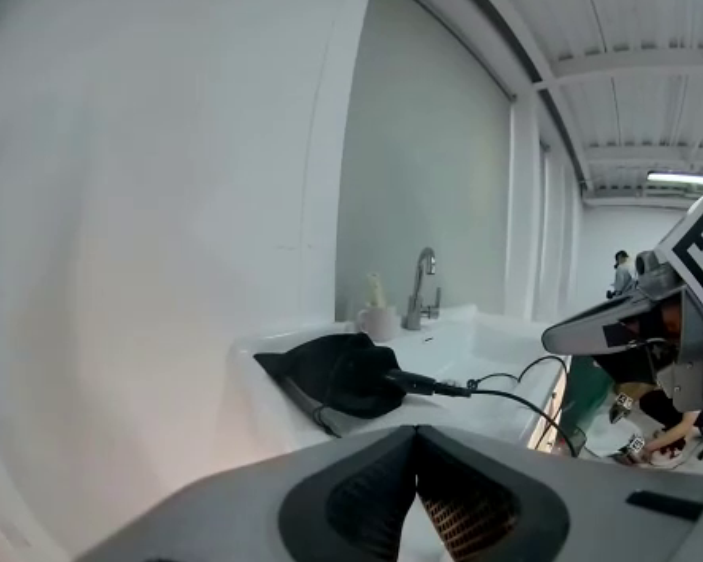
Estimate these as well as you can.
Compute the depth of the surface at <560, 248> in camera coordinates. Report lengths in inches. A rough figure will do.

87 in

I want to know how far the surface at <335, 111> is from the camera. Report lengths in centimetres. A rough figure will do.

61 cm

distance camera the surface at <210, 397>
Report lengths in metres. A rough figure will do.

0.48 m

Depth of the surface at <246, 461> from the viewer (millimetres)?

505 mm

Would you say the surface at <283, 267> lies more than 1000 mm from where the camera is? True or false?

false

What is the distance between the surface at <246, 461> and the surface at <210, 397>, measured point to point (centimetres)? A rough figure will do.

20 cm

